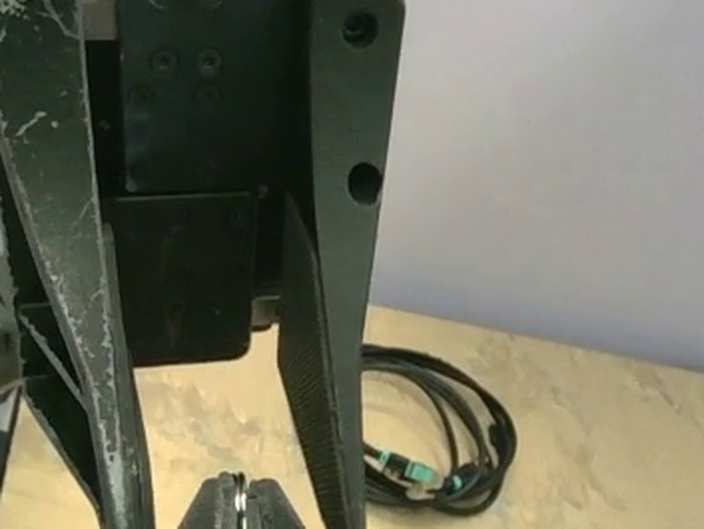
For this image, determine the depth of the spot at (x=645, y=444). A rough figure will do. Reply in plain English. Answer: The spot at (x=645, y=444) appears at a camera distance of 794 mm.
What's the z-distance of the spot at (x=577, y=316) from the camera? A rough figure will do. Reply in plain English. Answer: The spot at (x=577, y=316) lies at roughly 902 mm from the camera.
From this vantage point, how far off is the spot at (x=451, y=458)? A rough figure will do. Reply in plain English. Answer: The distance between the camera and the spot at (x=451, y=458) comes out to 681 mm.
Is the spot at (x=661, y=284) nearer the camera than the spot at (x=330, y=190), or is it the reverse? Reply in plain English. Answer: Of the spot at (x=661, y=284) and the spot at (x=330, y=190), the one in front from the camera's view is the spot at (x=330, y=190).
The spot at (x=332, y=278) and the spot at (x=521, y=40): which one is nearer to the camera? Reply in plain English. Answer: Depth-wise, of the spot at (x=332, y=278) and the spot at (x=521, y=40), the nearer is the spot at (x=332, y=278).
